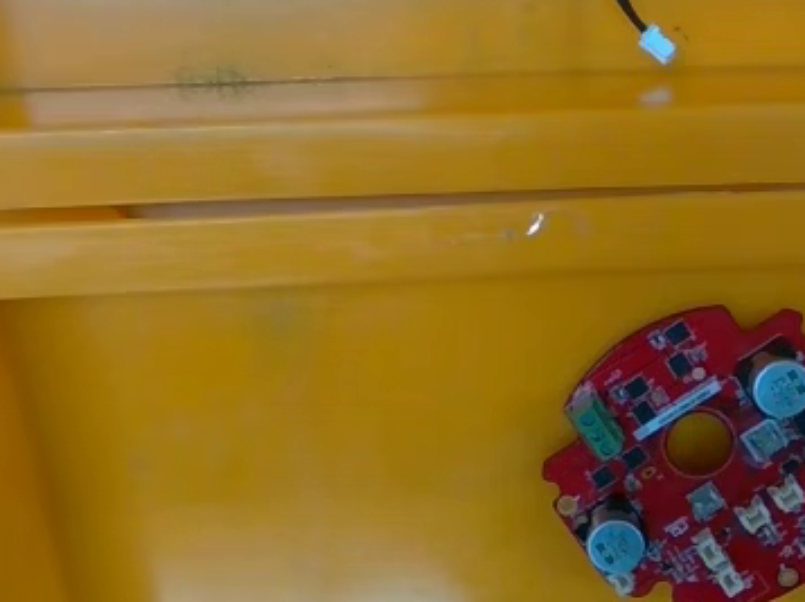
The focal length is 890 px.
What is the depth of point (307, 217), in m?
0.17
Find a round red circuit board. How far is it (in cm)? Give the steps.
Location: (706, 458)
Endpoints: (628, 336), (799, 582)
Size in the image = √((799 − 628)² + (582 − 336)²) = 300 px
Actual size ≈ 9.0 cm
Distance from the camera = focal length × actual size ÷ size in the image = 890 × 9.0 ÷ 300 = 26.7 cm
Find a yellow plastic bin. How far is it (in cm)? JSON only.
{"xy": [253, 571], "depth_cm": 27.4}
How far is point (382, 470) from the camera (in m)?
0.26
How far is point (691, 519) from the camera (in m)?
0.26
